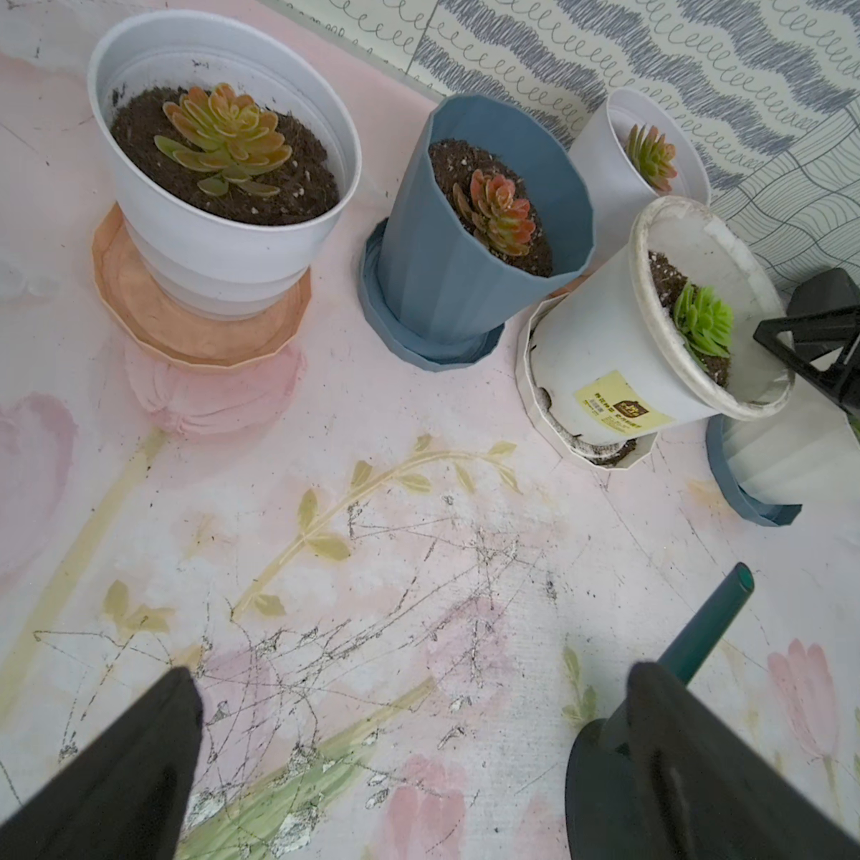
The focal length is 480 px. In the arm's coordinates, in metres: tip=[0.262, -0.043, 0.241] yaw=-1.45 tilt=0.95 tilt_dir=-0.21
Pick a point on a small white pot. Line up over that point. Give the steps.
Small white pot: pixel (224, 266)
Spot straight below the gripper: (254, 659)
Gap right in the picture ~ -0.050 m
Gap up in the picture ~ 0.176 m
Picture right, in the arm's axes = (cos(yaw), sin(yaw)) = (cos(-1.45), sin(-1.45)) = (0.121, -0.993)
Picture up, in the arm's axes = (-sin(yaw), cos(yaw)) = (0.993, 0.121)
Move = gap right * picture right + gap up * picture up = -0.050 * (0.121, -0.993) + 0.176 * (0.993, 0.121) = (0.169, 0.071) m
Target = tip + move = (0.262, -0.043) + (0.169, 0.071) = (0.431, 0.028) m
Length of the move = sqrt(0.169**2 + 0.071**2) = 0.183 m
Lined up to begin with (within 0.02 m)? 0.183 >= 0.02, so no
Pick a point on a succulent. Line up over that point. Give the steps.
Succulent: pixel (219, 120)
Spot straight below the gripper: (254, 659)
Gap right in the picture ~ -0.064 m
Gap up in the picture ~ 0.238 m
Picture right, in the arm's axes = (cos(yaw), sin(yaw)) = (cos(-1.45), sin(-1.45)) = (0.121, -0.993)
Picture up, in the arm's axes = (-sin(yaw), cos(yaw)) = (0.993, 0.121)
Move = gap right * picture right + gap up * picture up = -0.064 * (0.121, -0.993) + 0.238 * (0.993, 0.121) = (0.229, 0.092) m
Target = tip + move = (0.262, -0.043) + (0.229, 0.092) = (0.491, 0.049) m
Length of the move = sqrt(0.229**2 + 0.092**2) = 0.247 m
Lined up to begin with (within 0.02 m)? 0.247 >= 0.02, so no
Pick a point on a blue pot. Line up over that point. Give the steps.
Blue pot: pixel (448, 288)
Spot straight below the gripper: (254, 659)
Gap right in the picture ~ 0.085 m
Gap up in the picture ~ 0.208 m
Picture right, in the arm's axes = (cos(yaw), sin(yaw)) = (cos(-1.45), sin(-1.45)) = (0.121, -0.993)
Picture up, in the arm's axes = (-sin(yaw), cos(yaw)) = (0.993, 0.121)
Move = gap right * picture right + gap up * picture up = 0.085 * (0.121, -0.993) + 0.208 * (0.993, 0.121) = (0.217, -0.059) m
Target = tip + move = (0.262, -0.043) + (0.217, -0.059) = (0.479, -0.102) m
Length of the move = sqrt(0.217**2 + (-0.059)**2) = 0.225 m
Lined up to begin with (within 0.02 m)? 0.225 >= 0.02, so no
